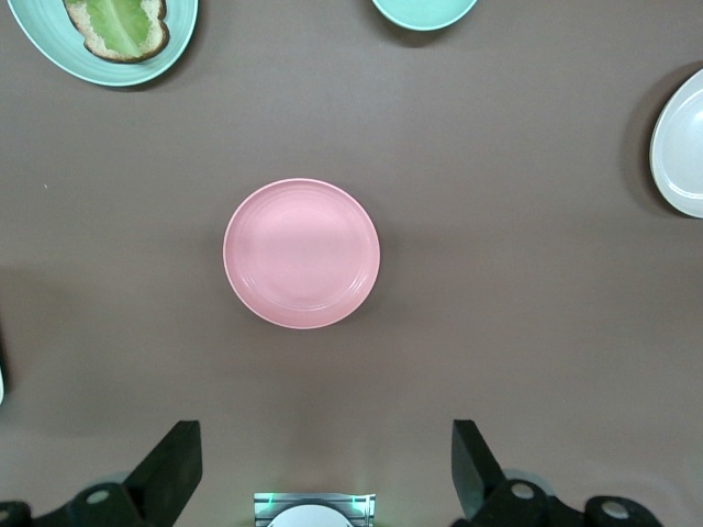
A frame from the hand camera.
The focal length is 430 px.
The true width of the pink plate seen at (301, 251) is 0.199 m.
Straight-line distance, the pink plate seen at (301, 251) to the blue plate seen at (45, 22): 0.385 m.
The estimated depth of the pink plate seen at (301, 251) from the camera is 0.566 m.
